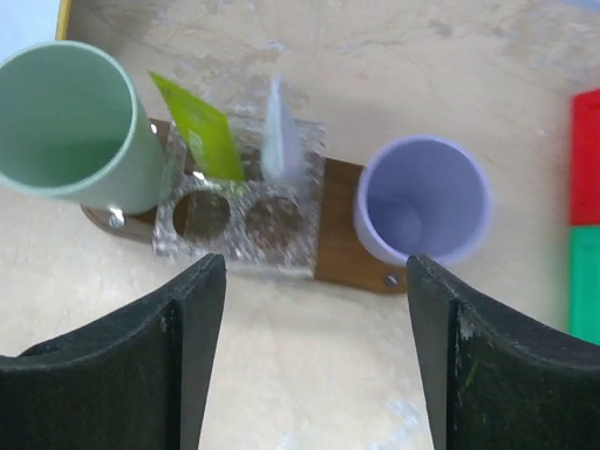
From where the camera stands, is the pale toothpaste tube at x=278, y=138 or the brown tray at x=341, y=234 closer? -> Of the pale toothpaste tube at x=278, y=138 and the brown tray at x=341, y=234, the one in front from the camera's view is the pale toothpaste tube.
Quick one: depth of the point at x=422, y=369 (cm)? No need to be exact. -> By my estimate, the point at x=422, y=369 is 13cm from the camera.
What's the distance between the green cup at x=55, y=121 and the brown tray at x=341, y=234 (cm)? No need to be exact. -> The vector from the green cup at x=55, y=121 to the brown tray at x=341, y=234 has a length of 22cm.
